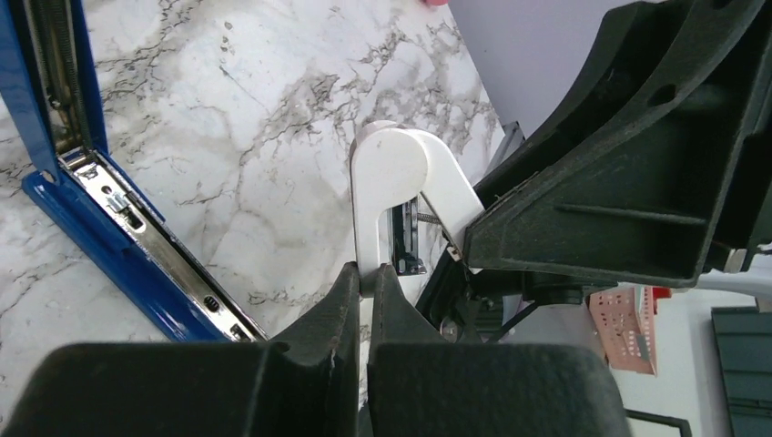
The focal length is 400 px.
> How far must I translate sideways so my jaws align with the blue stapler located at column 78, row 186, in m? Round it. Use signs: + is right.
-0.12
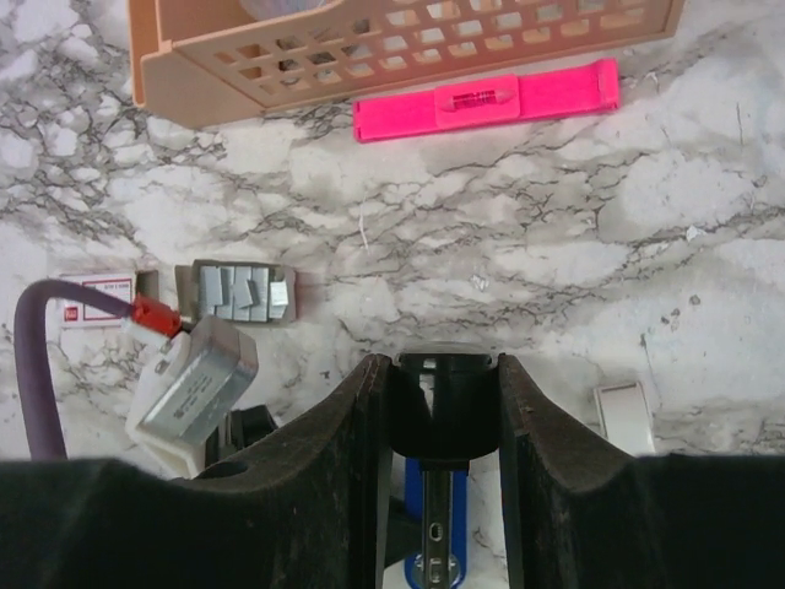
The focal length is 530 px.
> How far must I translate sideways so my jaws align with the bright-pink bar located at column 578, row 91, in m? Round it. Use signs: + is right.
0.07
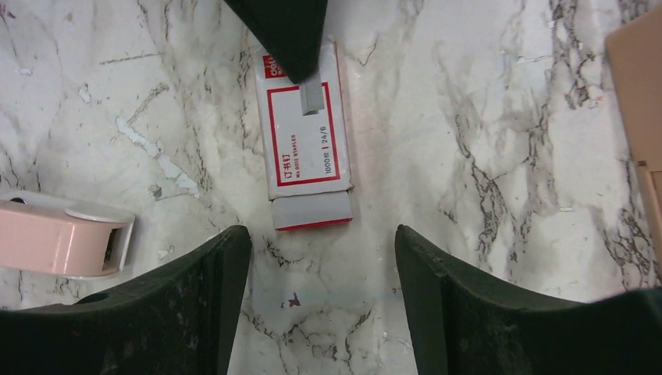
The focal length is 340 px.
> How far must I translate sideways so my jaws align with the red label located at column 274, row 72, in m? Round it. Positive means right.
-0.02
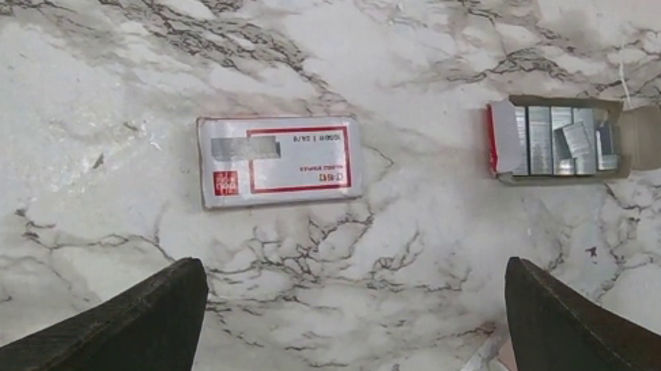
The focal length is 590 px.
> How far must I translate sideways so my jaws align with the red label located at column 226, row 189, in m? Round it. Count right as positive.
-0.06
